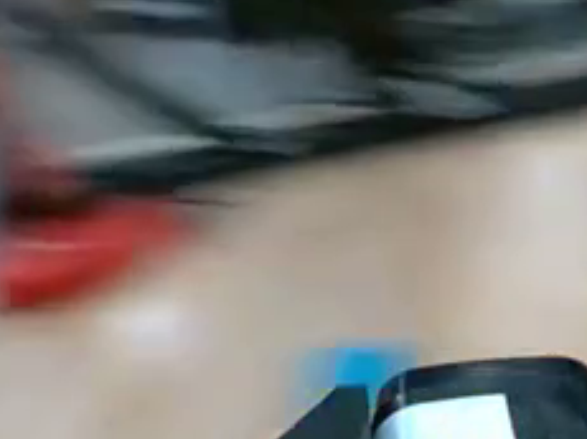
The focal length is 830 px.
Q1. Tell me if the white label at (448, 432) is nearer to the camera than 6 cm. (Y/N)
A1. N

